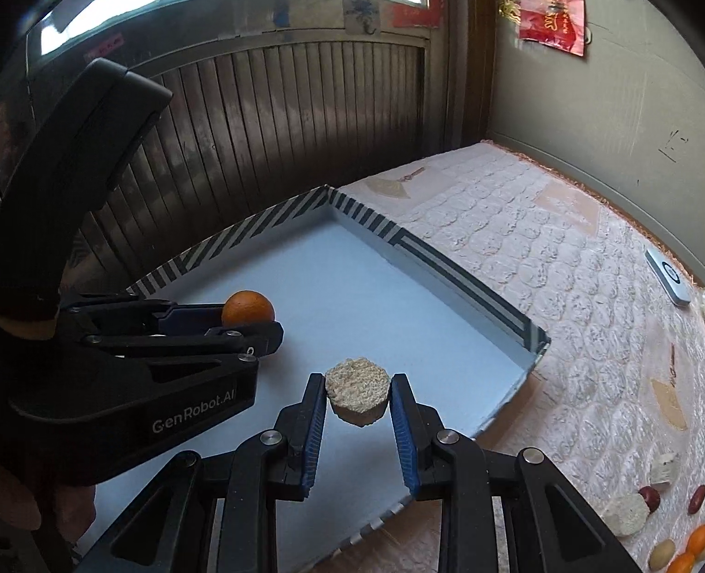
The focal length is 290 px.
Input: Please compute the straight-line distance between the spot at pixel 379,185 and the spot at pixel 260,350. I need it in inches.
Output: 10.5 in.
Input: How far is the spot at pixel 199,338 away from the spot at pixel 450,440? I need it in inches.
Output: 3.6 in.
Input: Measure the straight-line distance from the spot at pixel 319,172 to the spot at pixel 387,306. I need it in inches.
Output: 12.9 in.
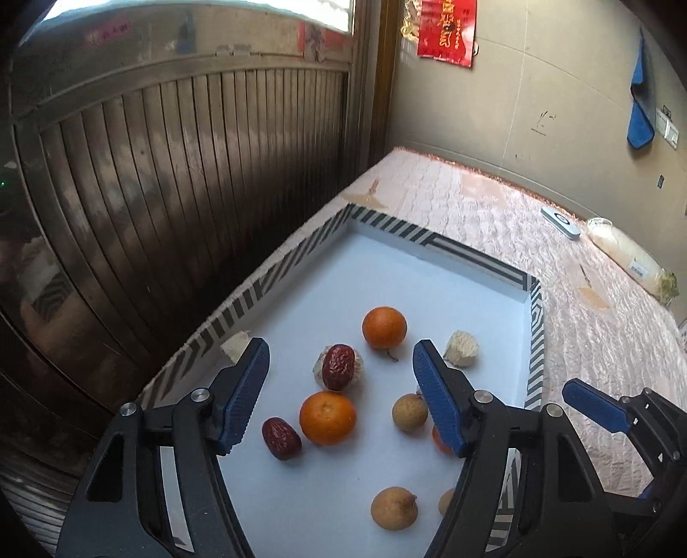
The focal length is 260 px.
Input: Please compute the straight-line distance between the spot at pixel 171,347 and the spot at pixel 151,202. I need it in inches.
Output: 7.6 in.
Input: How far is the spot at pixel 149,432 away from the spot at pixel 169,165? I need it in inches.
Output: 10.4 in.
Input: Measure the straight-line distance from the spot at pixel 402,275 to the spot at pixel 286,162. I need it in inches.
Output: 12.0 in.
